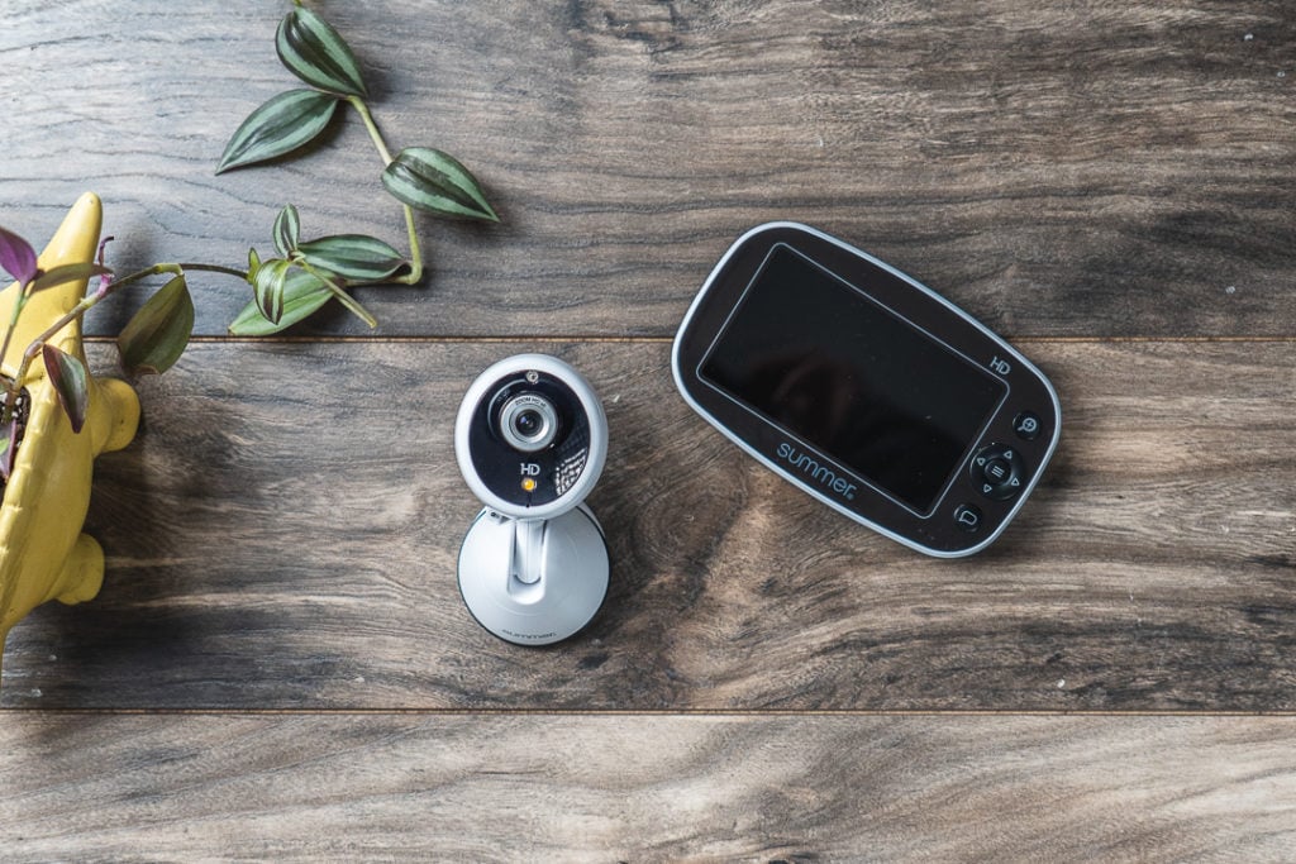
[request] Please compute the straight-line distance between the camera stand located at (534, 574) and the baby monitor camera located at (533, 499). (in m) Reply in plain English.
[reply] The straight-line distance between the camera stand located at (534, 574) and the baby monitor camera located at (533, 499) is 0.054 meters.
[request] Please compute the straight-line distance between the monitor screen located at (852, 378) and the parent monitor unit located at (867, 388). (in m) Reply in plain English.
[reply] The straight-line distance between the monitor screen located at (852, 378) and the parent monitor unit located at (867, 388) is 0.008 meters.
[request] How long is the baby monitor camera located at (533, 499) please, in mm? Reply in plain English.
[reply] The maximum extent of the baby monitor camera located at (533, 499) is roughly 109 millimeters.
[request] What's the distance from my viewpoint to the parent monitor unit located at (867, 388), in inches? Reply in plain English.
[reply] The distance between the lens and the parent monitor unit located at (867, 388) is 24.0 inches.
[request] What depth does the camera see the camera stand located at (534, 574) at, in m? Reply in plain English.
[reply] Looking through the camera, the camera stand located at (534, 574) is about 0.580 meters away.
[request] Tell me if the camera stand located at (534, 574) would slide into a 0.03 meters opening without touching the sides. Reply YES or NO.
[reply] NO.
